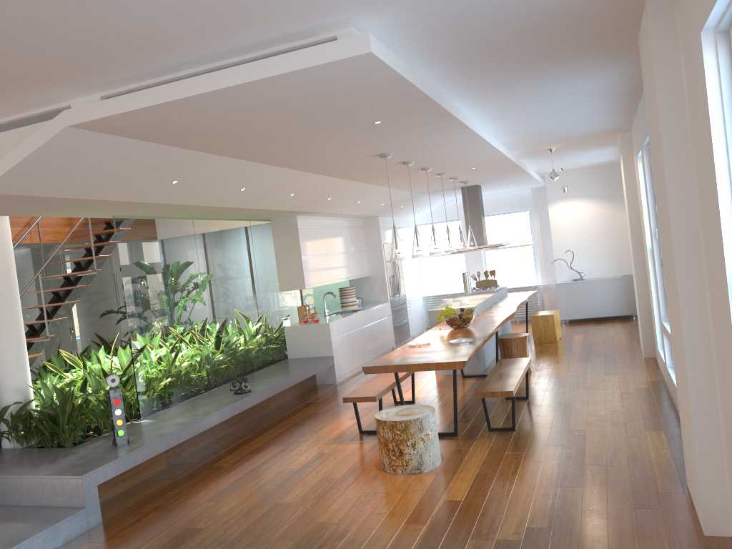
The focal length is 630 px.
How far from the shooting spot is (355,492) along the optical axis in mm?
4384

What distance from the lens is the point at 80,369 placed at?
21.1 feet

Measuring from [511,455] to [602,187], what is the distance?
7826 millimetres

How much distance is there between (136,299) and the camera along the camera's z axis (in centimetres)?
597

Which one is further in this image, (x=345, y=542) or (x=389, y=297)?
(x=389, y=297)

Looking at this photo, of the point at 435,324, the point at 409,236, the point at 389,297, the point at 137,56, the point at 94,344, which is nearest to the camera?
the point at 137,56

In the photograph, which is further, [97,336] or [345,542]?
[97,336]

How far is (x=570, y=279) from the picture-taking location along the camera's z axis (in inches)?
457

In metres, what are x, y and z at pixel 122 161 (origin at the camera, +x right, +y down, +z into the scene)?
(-1.62, -0.76, 4.23)

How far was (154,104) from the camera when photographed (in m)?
3.29

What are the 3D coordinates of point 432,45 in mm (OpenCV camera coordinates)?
(359, -1245, 3444)

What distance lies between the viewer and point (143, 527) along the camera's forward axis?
423 centimetres

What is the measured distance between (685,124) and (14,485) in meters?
4.86

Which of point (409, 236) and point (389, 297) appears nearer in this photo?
point (389, 297)

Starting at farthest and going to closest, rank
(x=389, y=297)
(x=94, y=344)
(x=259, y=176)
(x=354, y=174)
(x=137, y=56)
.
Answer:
(x=389, y=297) > (x=94, y=344) > (x=354, y=174) > (x=259, y=176) > (x=137, y=56)

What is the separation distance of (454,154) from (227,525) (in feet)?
13.3

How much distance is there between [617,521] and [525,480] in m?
0.82

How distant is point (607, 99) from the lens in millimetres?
5488

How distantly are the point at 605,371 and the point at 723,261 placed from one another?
4.86m

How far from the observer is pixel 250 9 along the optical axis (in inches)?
106

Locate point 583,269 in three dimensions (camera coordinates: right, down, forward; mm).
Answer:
(3953, -97, 11512)

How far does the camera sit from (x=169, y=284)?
6.43 metres

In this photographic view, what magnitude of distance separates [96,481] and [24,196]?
2.00 meters
